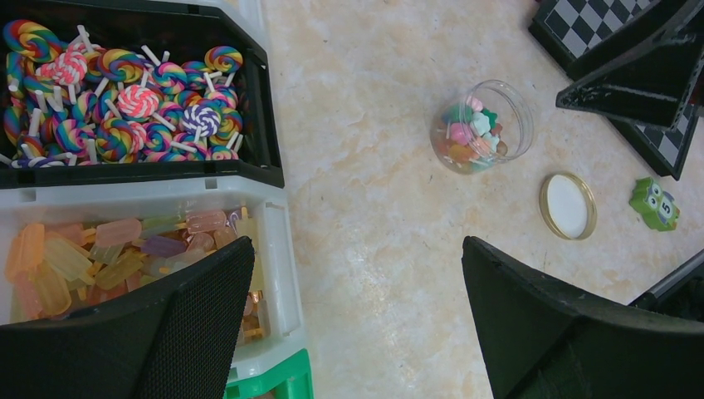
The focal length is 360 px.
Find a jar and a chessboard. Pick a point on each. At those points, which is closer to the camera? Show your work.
Jar: at (482, 126), depth: about 36.0 cm
Chessboard: at (573, 24), depth: about 49.9 cm
Depths: 36.0 < 49.9
Closer: jar
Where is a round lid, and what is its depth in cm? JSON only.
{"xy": [568, 205], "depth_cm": 44.4}
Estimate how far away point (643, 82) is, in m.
0.245
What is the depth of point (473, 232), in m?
0.382
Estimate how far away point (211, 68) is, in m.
0.284
